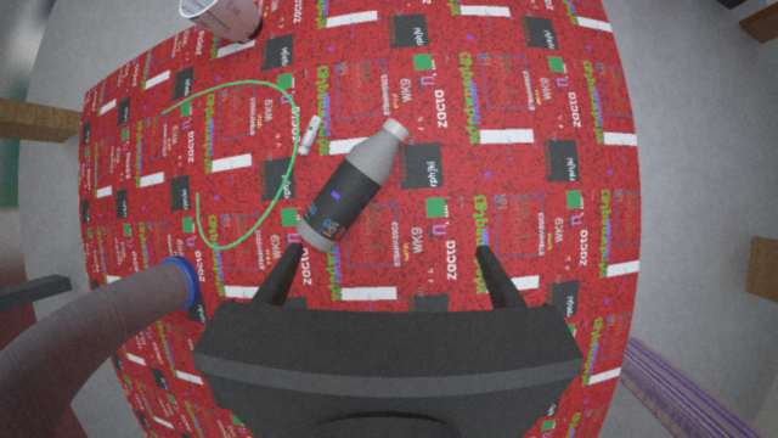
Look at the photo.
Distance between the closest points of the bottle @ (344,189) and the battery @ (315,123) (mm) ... 50 mm
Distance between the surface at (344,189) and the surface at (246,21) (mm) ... 280 mm
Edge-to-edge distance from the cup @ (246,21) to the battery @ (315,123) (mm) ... 173 mm
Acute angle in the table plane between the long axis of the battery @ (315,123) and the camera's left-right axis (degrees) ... 66°
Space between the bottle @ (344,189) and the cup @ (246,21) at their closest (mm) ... 242 mm
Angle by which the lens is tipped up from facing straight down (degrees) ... 7°
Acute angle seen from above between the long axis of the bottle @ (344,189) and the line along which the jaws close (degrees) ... 53°
